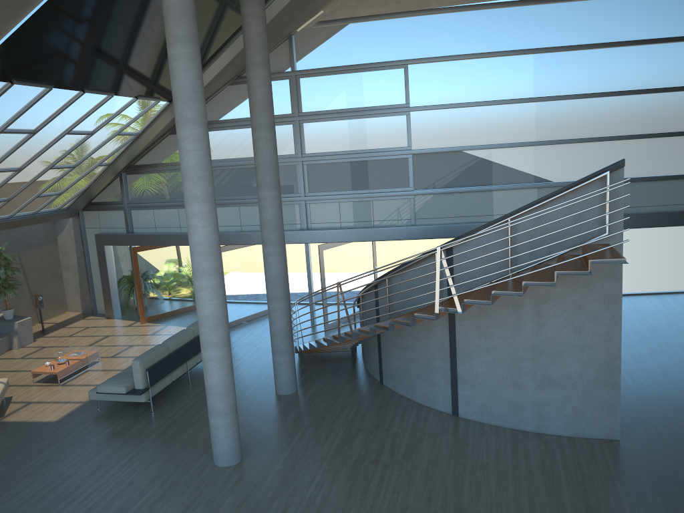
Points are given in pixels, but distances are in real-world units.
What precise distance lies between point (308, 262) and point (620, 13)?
830 centimetres

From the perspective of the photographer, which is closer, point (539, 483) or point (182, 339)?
point (539, 483)

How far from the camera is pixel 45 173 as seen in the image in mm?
12195

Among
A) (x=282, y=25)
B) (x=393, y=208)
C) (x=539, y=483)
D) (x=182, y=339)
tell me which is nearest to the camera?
(x=539, y=483)

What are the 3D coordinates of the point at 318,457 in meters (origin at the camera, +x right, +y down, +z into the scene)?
(-0.31, 2.66, 7.83)

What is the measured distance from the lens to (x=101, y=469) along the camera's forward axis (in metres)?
7.92

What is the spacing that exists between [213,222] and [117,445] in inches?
149

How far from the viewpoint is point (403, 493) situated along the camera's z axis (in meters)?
6.89

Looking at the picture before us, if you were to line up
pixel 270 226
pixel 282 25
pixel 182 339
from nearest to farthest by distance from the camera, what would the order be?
pixel 270 226, pixel 182 339, pixel 282 25

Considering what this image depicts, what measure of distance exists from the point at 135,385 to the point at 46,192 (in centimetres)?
614

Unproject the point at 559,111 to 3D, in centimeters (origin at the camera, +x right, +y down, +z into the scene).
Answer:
(451, -300, 1229)

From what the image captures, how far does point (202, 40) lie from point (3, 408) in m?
7.29

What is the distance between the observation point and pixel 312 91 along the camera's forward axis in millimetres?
12959

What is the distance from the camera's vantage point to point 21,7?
7052 mm

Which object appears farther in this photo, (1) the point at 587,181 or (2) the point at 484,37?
(2) the point at 484,37

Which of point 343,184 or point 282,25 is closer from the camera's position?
point 282,25

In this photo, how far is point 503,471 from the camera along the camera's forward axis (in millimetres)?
7198

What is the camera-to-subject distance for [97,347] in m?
12.2

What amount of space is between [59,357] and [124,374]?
97.2 inches

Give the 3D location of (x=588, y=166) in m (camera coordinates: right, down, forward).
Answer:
(5.18, -1.89, 12.47)

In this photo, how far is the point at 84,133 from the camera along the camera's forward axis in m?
11.4

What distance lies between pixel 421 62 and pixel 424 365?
661 cm

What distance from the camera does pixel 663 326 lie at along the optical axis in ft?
39.7
